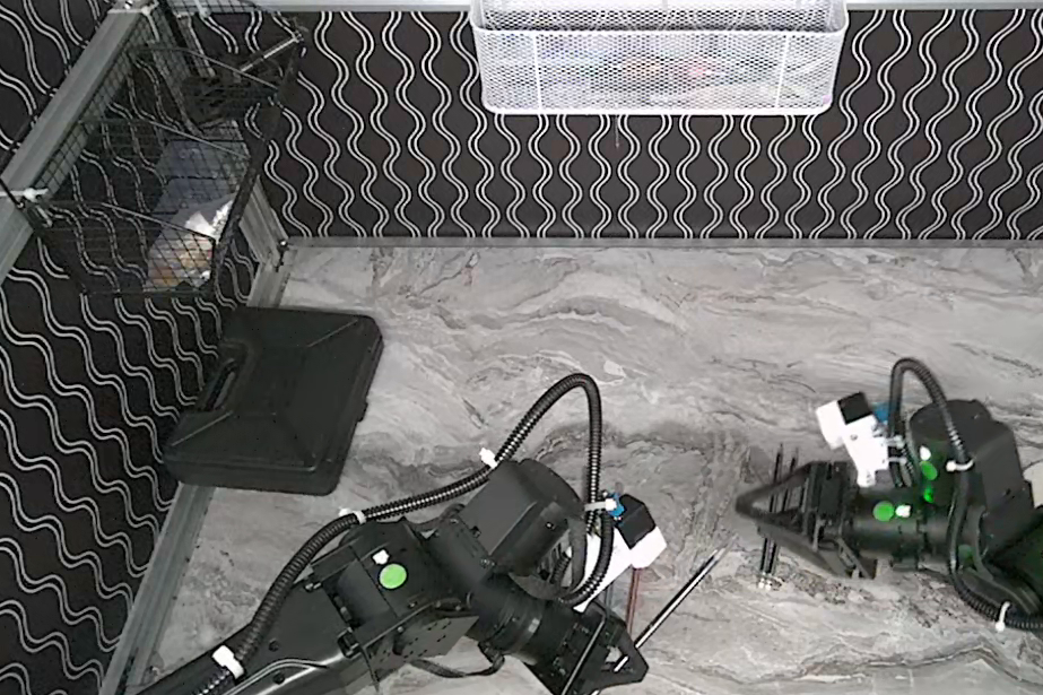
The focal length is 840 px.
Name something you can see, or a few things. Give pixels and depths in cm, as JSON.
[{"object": "black plastic case", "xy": [292, 384], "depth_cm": 100.5}]
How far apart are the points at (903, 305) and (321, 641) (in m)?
0.907
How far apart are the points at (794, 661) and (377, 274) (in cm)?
75.6
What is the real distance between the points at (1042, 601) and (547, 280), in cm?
78.8
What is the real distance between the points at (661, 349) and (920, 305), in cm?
36.6
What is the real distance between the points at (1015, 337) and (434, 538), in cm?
88.3
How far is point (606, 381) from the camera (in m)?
1.080
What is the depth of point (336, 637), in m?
0.477
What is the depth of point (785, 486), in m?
0.691
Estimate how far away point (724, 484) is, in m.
0.993
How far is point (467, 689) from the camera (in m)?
0.847
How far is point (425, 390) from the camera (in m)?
1.072
